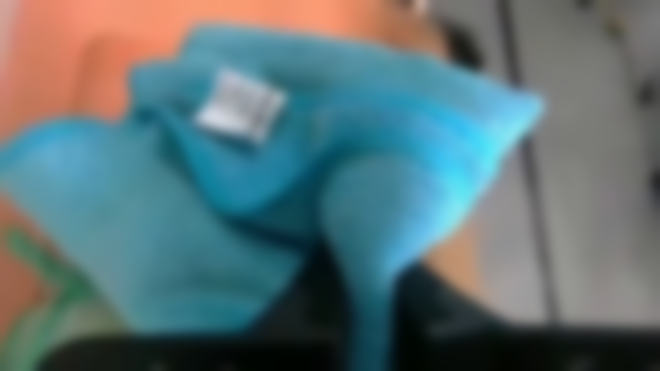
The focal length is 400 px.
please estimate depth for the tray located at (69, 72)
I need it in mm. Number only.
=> 166
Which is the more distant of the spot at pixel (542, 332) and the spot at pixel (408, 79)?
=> spot at pixel (408, 79)
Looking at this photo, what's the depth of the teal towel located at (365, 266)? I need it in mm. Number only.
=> 81
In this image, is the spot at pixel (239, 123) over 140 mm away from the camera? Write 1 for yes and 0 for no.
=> 0
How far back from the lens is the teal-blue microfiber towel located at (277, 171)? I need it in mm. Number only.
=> 101
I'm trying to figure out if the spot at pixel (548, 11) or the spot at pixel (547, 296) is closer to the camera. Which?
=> spot at pixel (547, 296)
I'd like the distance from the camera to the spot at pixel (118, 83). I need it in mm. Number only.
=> 177
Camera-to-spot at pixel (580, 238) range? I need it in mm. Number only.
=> 1693
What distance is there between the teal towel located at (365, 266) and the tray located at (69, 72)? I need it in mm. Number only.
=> 160
